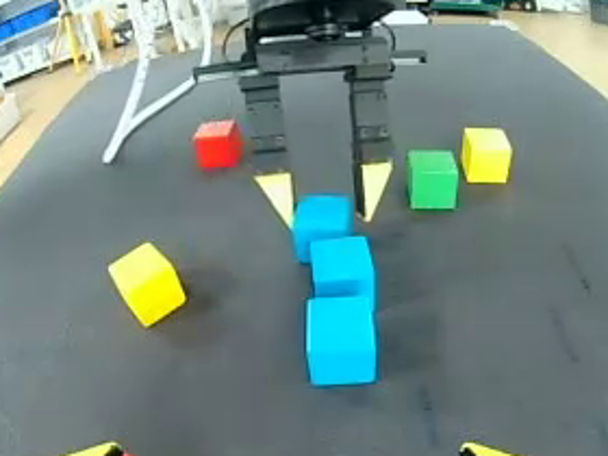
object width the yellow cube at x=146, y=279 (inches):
1.2
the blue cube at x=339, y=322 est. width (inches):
1.1
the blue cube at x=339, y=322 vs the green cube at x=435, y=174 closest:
blue cube
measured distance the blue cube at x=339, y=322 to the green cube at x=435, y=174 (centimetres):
13.4
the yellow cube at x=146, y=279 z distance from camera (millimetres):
239
